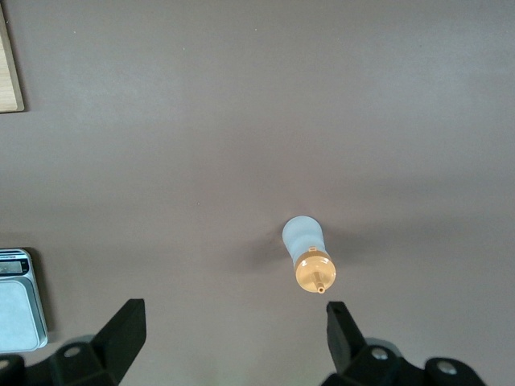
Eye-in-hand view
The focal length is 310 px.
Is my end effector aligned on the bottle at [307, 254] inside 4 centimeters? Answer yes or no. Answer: No
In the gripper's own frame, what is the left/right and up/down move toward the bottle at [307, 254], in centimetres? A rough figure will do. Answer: 8 to the right / 5 down
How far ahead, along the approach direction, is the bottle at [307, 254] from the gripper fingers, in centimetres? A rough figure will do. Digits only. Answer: 25
